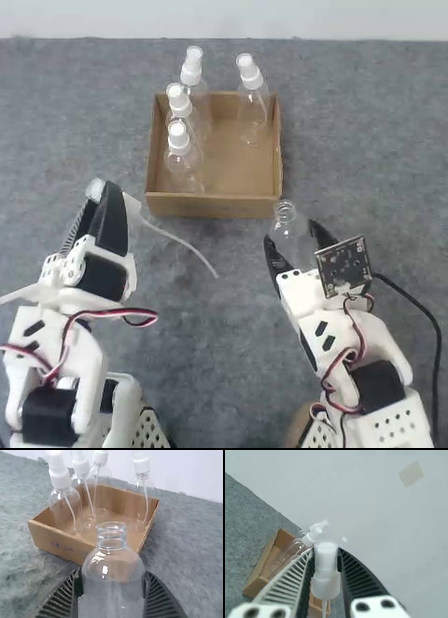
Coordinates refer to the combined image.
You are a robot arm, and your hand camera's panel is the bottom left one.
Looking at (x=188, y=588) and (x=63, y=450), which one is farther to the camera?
(x=63, y=450)

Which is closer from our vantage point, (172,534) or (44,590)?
(44,590)

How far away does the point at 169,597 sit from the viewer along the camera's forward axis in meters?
0.097

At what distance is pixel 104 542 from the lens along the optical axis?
12.4cm

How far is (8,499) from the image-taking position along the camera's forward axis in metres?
0.392

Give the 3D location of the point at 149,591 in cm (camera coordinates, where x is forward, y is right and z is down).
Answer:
(10.6, 2.3, 3.5)

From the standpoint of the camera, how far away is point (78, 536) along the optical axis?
0.309 meters

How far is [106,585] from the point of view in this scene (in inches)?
4.72

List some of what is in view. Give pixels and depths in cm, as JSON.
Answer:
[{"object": "bottle", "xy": [112, 561], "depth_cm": 12.2}]

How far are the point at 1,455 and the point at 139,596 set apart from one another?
63.3cm

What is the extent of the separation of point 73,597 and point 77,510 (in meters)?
0.187

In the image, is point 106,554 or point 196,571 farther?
point 196,571

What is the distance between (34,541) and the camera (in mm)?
282

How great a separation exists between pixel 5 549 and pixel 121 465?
1.043 ft

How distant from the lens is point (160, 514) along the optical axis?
367mm

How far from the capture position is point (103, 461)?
0.283 meters

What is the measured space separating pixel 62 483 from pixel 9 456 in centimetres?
46.0

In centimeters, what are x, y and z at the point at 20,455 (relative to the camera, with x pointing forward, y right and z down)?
(55.8, -27.4, -23.7)
